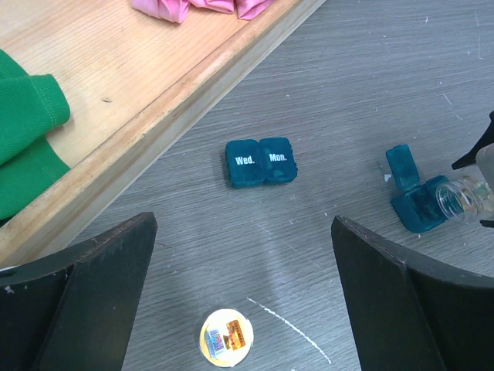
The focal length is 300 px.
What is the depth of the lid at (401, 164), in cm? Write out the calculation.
True size ≈ 4.0 cm
Endpoints: (396, 147), (410, 188)
Size in the image = √((410 − 396)² + (188 − 147)²) = 43 px
Depth = focal length × true size ÷ size in the image = 300 × 4.0 ÷ 43 = 27.9 cm
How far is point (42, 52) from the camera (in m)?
0.27
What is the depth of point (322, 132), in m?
0.31
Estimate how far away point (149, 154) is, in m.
0.24
